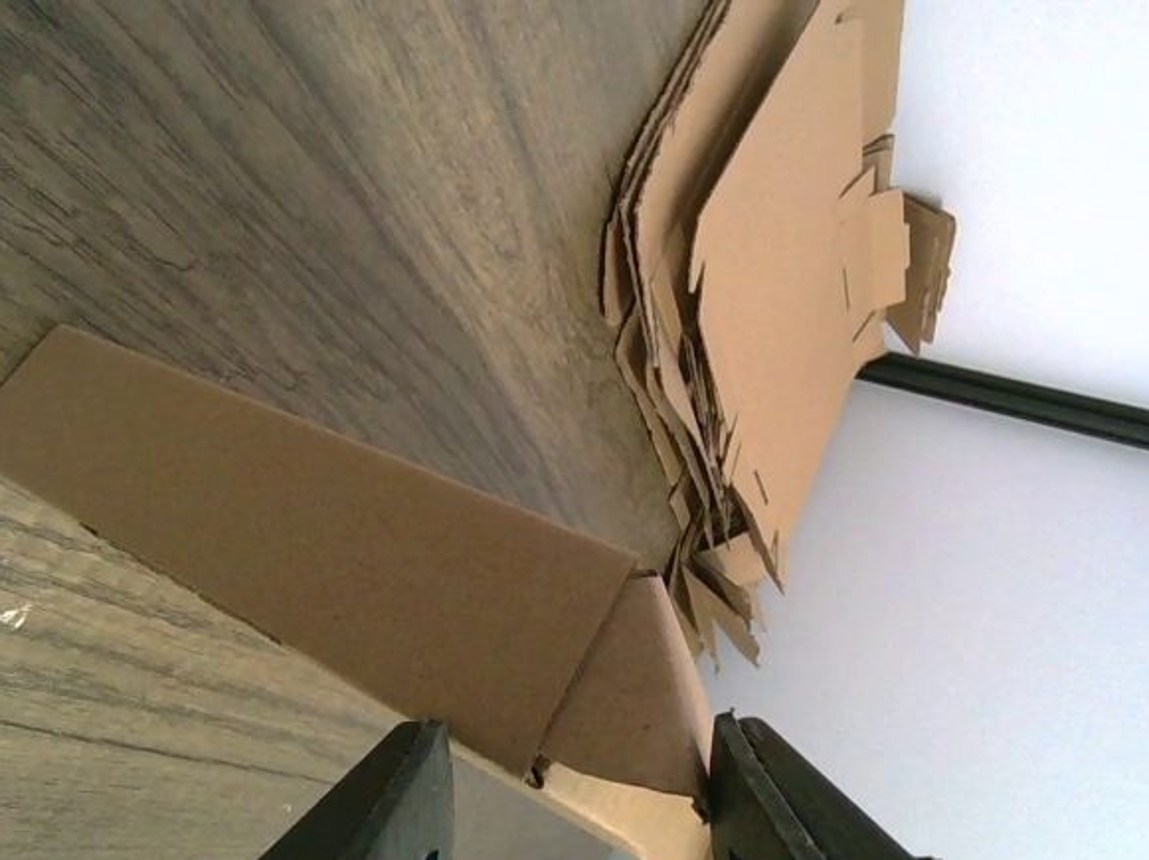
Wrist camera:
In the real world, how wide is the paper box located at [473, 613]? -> 1.2 in.
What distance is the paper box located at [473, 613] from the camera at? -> 4.0 in.
